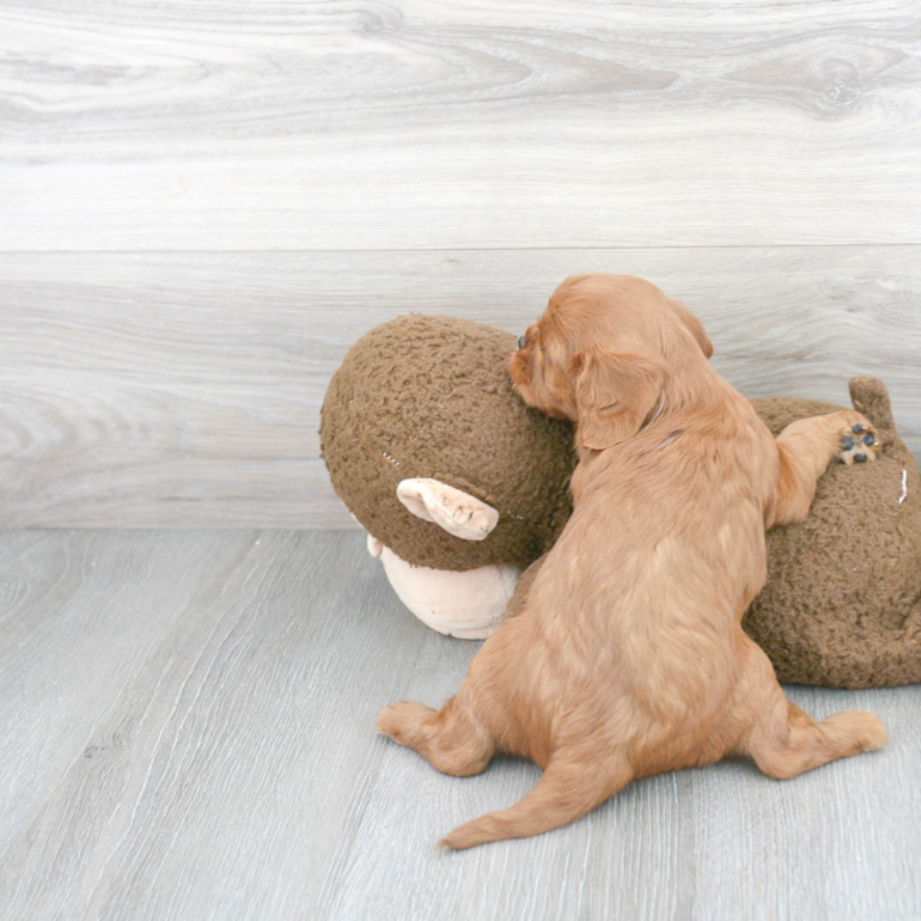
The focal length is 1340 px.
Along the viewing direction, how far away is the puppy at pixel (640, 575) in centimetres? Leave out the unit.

75.6

